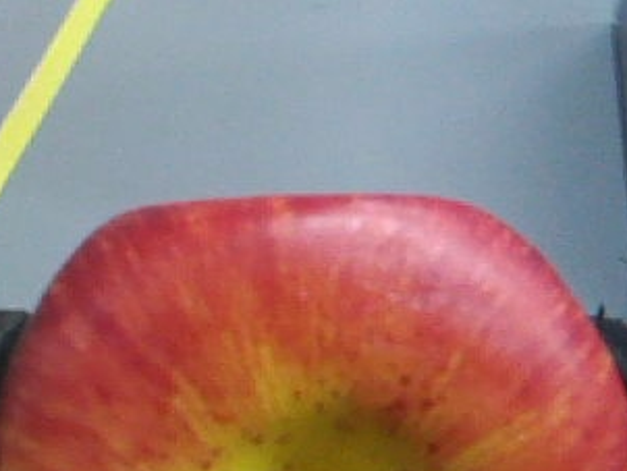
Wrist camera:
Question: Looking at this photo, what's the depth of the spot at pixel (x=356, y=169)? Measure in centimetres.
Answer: Around 163.3 centimetres

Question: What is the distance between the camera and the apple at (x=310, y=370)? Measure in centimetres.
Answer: Around 9.8 centimetres

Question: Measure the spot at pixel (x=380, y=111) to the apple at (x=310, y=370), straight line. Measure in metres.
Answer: Around 1.658 metres

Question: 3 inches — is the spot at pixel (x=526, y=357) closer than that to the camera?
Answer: No

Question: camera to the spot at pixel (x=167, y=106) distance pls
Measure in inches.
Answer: Around 67.5 inches

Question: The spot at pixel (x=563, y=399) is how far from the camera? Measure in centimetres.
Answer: Around 9.9 centimetres

